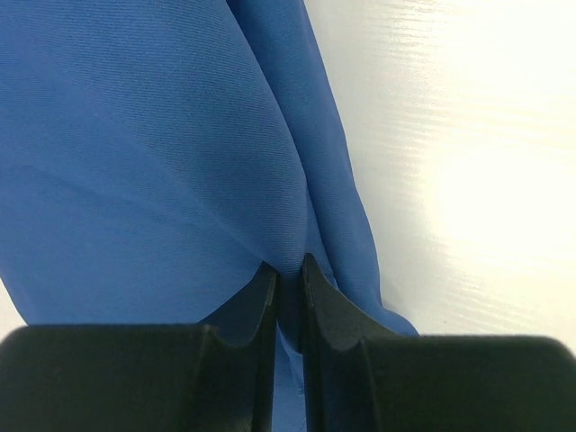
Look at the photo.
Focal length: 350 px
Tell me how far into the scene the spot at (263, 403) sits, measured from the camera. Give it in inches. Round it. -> 3 inches.
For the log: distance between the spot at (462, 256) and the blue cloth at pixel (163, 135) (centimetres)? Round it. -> 16 centimetres.
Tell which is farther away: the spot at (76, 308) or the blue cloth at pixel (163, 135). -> The spot at (76, 308).
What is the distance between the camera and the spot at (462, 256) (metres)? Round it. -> 0.19 metres.
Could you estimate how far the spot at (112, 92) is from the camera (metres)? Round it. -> 0.12 metres.
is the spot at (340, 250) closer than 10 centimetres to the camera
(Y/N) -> N.
